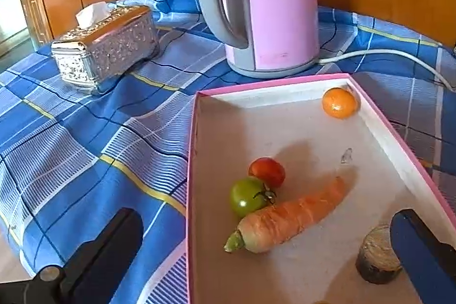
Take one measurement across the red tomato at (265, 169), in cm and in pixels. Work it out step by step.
Physical span: about 3.0 cm
Edges: (253, 161), (283, 181)
Span in the image = sqrt((283 - 253)^2 + (181 - 161)^2) = 36 px
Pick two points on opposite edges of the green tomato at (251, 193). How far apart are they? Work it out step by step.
Physical span: about 2.9 cm
Edges: (231, 204), (265, 186)
Span in the image = sqrt((265 - 231)^2 + (204 - 186)^2) = 38 px
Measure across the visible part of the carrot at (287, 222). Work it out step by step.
Physical span: about 2.6 cm
Edges: (278, 203), (294, 236)
Span in the image = sqrt((294 - 278)^2 + (236 - 203)^2) = 37 px
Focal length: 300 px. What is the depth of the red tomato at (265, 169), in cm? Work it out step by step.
Depth = focal length * physical span / span in the image = 300 * 3.0 / 36 = 25.0 cm
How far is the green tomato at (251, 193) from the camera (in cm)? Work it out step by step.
Depth = focal length * physical span / span in the image = 300 * 2.9 / 38 = 22.9 cm
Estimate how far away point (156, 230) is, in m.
0.214
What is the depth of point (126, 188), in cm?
25.0
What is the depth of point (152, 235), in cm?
21.1
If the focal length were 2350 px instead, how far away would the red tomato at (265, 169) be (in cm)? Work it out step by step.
Depth = focal length * physical span / span in the image = 2350 * 3.0 / 36 = 195.8 cm
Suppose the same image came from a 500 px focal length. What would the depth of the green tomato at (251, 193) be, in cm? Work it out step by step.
Depth = focal length * physical span / span in the image = 500 * 2.9 / 38 = 38.2 cm
